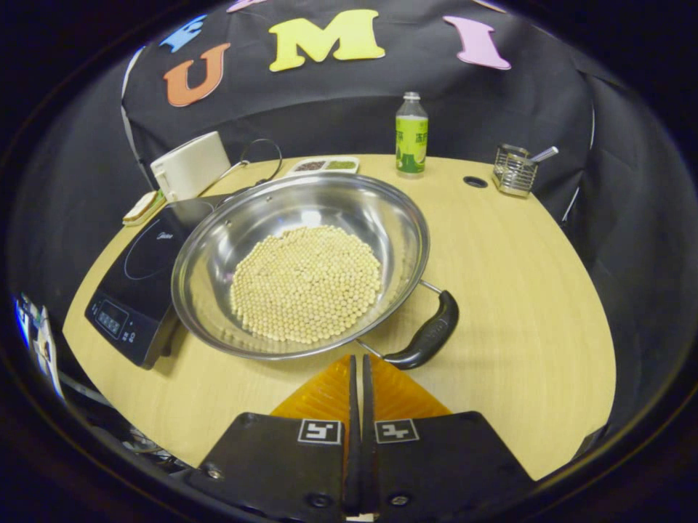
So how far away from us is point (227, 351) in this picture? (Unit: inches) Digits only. 5.7
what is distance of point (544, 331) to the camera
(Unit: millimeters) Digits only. 183
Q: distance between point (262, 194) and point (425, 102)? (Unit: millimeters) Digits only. 595
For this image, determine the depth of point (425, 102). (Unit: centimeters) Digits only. 52.1
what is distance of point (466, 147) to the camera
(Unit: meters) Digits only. 0.601
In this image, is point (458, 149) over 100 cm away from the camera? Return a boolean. False
